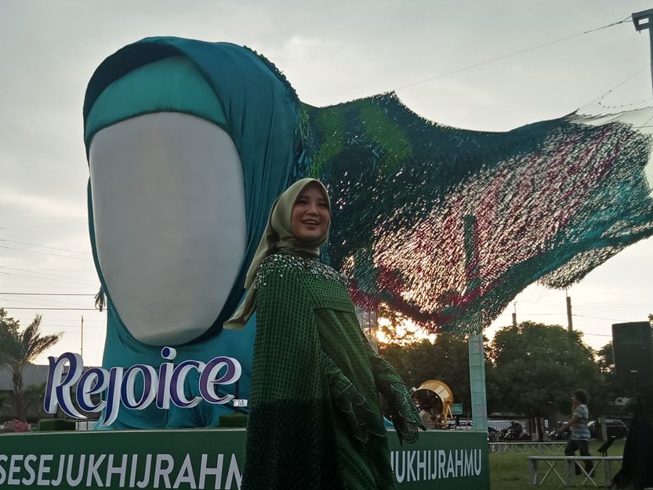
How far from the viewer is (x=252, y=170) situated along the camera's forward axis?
11.4 m

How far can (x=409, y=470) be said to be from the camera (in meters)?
9.35

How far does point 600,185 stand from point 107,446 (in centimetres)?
929

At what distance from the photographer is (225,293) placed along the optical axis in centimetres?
1113

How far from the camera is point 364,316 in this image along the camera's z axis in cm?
2245

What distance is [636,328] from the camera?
1314 centimetres

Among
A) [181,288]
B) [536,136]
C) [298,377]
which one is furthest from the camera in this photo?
[536,136]

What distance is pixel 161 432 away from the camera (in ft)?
29.1

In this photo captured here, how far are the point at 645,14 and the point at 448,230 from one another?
5.42m

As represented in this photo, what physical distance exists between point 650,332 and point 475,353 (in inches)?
382

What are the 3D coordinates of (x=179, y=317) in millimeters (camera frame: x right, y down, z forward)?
(-1970, 975, 11203)

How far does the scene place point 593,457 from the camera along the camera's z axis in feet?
38.7

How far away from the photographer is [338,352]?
288cm

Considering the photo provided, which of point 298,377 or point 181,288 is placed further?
point 181,288

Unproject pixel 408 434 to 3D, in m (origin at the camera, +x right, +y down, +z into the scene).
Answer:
(0.30, 0.70, 3.08)

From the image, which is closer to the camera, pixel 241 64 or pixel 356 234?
pixel 241 64

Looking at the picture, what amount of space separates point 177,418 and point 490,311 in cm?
891

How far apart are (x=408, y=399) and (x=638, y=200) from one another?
1190cm

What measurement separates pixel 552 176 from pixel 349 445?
12.4 metres

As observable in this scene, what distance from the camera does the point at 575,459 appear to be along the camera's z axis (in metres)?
11.8

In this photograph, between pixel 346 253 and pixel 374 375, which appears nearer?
pixel 374 375

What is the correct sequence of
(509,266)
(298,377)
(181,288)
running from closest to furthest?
(298,377) → (181,288) → (509,266)

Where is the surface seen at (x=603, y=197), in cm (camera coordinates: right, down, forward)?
(476, -82, 1443)
